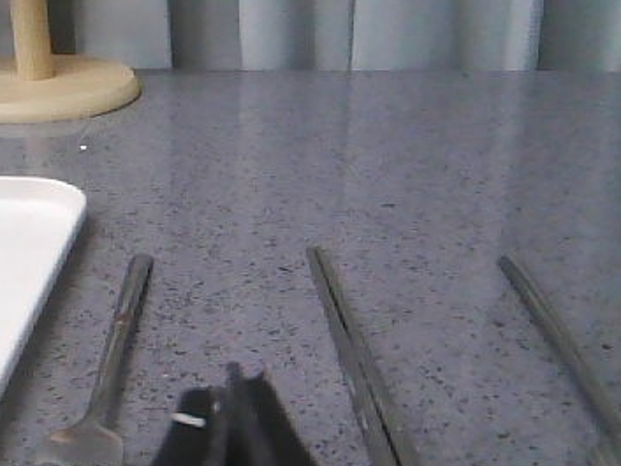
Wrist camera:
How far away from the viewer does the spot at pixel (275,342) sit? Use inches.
12.4

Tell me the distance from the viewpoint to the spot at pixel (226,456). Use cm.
9.3

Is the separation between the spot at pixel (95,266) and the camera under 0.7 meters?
yes

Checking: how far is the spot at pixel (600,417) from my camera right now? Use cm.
28.6

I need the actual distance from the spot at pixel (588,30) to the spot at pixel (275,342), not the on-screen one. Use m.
0.496

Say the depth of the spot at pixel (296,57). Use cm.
69.9

